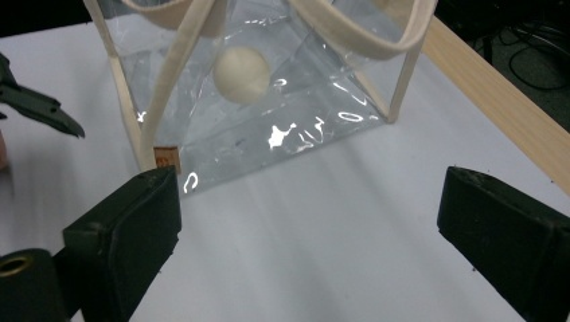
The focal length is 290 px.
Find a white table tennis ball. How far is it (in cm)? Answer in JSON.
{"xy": [239, 65], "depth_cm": 19.4}
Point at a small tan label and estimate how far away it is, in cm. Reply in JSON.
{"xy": [167, 157], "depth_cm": 22.7}
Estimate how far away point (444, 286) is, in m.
0.23
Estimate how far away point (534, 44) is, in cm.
136.8
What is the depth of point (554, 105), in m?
1.19
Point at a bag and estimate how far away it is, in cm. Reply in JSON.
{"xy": [254, 78], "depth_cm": 19.8}
